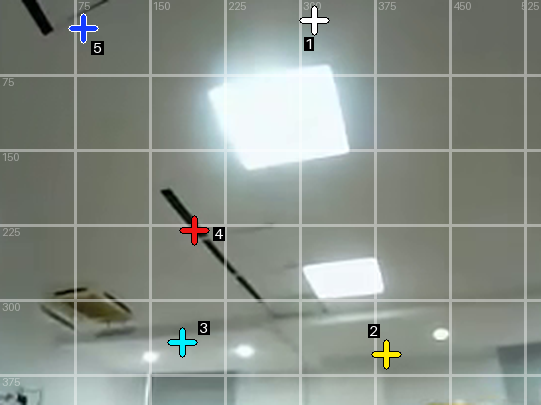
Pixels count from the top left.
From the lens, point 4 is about 2.96m away.
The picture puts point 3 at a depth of 4.60m.
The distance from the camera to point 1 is 1.63m.
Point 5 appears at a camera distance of 1.66m.
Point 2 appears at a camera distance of 4.69m.
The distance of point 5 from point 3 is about 3.77m.
